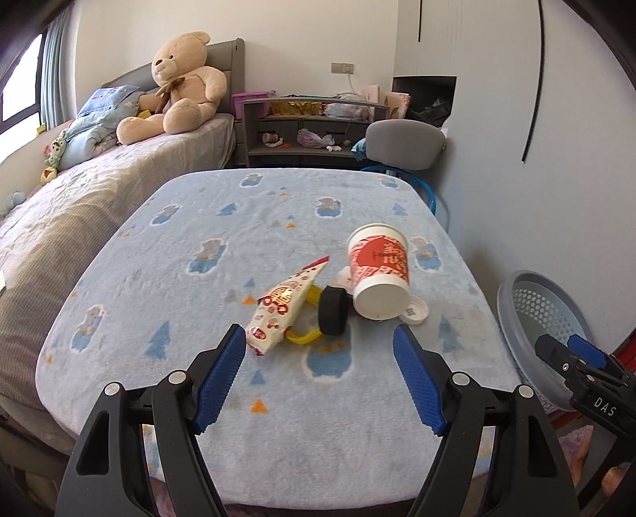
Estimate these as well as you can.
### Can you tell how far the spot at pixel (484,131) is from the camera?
23.7 in

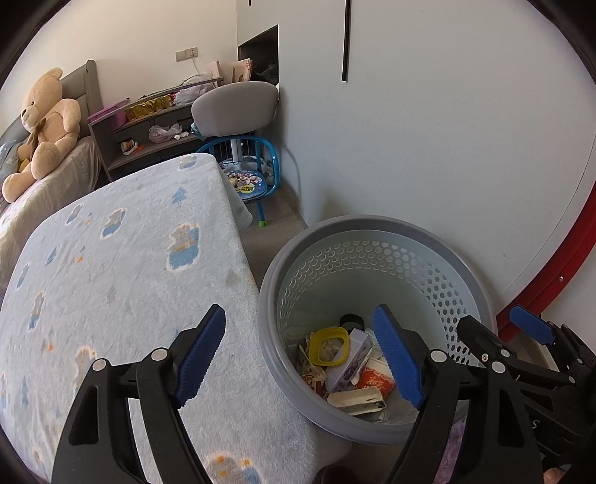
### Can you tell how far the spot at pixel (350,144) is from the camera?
20.1 in

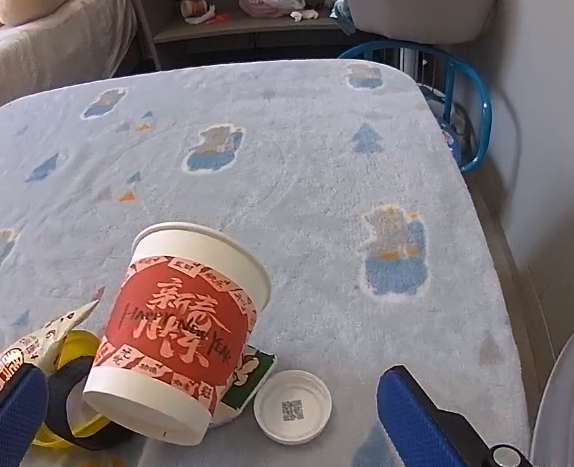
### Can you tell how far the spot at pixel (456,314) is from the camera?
9.7 in

